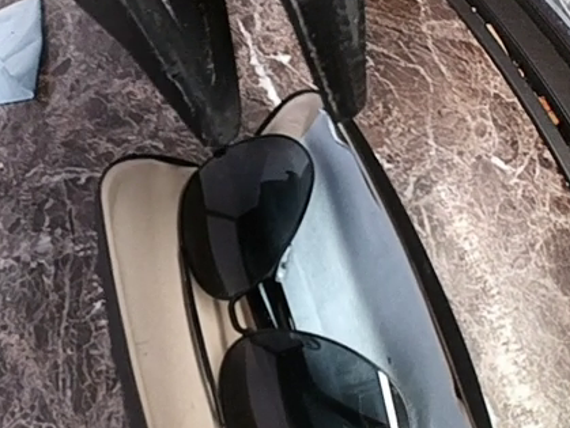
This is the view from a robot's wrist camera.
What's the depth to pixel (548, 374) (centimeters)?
14.7 cm.

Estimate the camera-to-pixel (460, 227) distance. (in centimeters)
18.0 cm.

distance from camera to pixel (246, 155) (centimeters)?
17.7 cm.

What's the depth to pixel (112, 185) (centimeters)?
16.0 cm.

